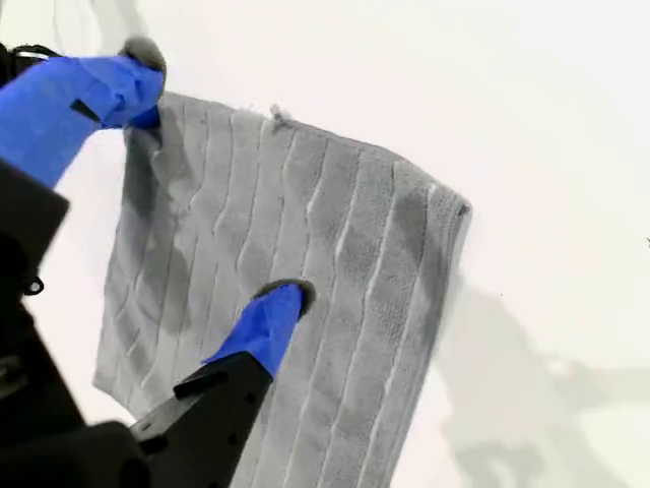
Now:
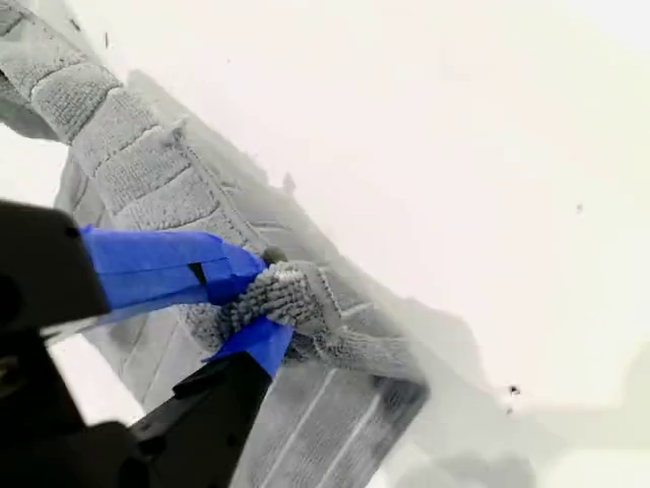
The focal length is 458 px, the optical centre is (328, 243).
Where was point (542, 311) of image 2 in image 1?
out of view
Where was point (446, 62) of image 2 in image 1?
out of view
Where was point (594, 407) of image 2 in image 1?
out of view
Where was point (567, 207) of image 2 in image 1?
out of view
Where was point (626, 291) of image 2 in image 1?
out of view
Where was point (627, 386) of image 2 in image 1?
out of view
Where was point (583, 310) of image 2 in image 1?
out of view
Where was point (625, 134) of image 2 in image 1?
out of view
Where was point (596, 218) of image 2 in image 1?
out of view
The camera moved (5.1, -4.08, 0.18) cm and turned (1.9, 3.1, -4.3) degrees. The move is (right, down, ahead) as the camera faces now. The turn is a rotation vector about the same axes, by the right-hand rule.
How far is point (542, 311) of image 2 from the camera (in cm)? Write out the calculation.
Match in image 1: out of view, so can't triangulate
Depth by eye ≈ 16.7 cm
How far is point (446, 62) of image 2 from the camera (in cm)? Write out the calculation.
Match in image 1: out of view, so can't triangulate
Depth by eye ≈ 17.4 cm
